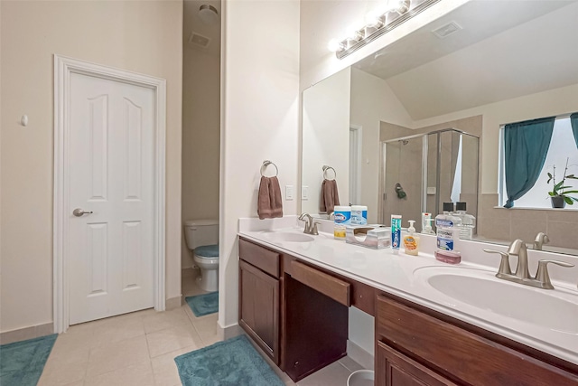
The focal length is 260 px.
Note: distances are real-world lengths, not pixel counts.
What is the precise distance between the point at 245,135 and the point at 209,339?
4.95 ft

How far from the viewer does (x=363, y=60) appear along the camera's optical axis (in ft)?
5.41

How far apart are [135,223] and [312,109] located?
1806 mm

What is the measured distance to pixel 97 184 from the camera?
208cm

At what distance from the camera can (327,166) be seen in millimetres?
1960

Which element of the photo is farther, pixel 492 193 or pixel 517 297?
pixel 492 193

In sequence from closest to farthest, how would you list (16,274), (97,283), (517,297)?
(517,297), (16,274), (97,283)

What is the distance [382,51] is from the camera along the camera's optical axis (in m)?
1.54

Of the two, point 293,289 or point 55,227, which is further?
point 55,227

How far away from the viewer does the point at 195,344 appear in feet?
5.84

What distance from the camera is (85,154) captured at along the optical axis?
2.03m

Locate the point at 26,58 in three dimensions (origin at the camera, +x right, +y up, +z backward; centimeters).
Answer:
(-181, 93, -176)

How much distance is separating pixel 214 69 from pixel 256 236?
262cm

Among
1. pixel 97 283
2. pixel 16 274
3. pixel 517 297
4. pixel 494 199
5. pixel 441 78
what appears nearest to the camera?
pixel 517 297

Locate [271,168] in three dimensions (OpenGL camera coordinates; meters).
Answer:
(-0.14, 0.19, -2.04)

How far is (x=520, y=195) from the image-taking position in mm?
1021

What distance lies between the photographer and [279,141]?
207 cm

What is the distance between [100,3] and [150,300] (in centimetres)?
248

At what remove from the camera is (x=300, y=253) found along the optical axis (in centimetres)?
130

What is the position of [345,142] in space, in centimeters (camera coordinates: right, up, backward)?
(40, 36, -181)

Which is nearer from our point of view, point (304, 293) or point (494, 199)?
point (494, 199)

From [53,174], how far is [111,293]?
1043 mm

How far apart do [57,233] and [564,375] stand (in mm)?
2636
